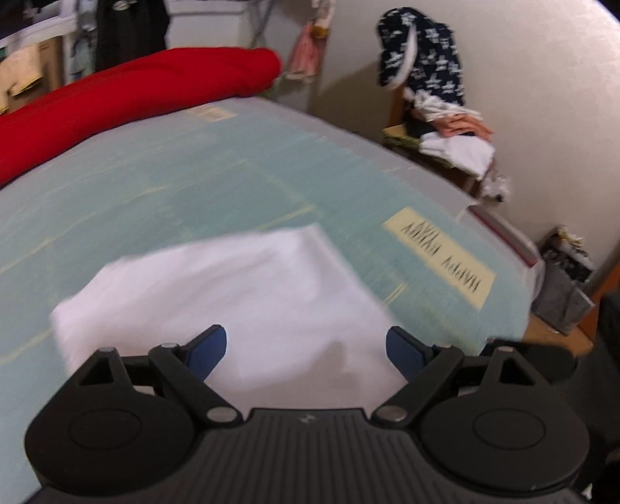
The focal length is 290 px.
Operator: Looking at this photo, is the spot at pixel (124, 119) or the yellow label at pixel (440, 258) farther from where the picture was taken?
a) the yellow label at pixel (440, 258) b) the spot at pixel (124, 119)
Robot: b) the spot at pixel (124, 119)
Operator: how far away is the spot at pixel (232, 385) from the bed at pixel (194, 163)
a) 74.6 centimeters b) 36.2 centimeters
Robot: b) 36.2 centimeters
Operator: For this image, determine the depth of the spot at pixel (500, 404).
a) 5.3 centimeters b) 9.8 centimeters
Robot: a) 5.3 centimeters
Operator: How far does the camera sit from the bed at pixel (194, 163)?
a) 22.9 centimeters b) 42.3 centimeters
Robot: b) 42.3 centimeters
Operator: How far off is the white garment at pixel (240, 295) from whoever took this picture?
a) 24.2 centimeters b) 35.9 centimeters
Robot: a) 24.2 centimeters
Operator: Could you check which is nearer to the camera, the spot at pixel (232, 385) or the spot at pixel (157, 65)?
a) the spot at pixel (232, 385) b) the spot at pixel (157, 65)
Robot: a) the spot at pixel (232, 385)
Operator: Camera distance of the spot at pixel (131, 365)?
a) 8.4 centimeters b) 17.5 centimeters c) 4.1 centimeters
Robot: a) 8.4 centimeters
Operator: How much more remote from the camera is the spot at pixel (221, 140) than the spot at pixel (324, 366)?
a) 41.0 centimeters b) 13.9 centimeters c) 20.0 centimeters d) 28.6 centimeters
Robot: d) 28.6 centimeters
